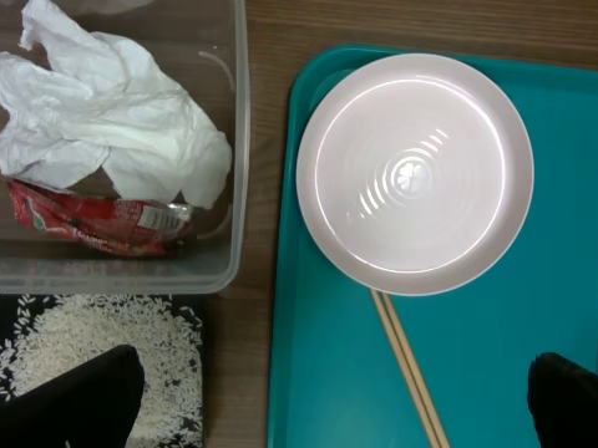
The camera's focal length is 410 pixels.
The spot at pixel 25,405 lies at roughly 6.9cm from the camera.
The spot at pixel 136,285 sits 24.2cm from the camera.
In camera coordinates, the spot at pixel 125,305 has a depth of 33.8cm.
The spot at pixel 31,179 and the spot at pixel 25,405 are 29.6cm apart.
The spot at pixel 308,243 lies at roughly 33.3cm from the camera.
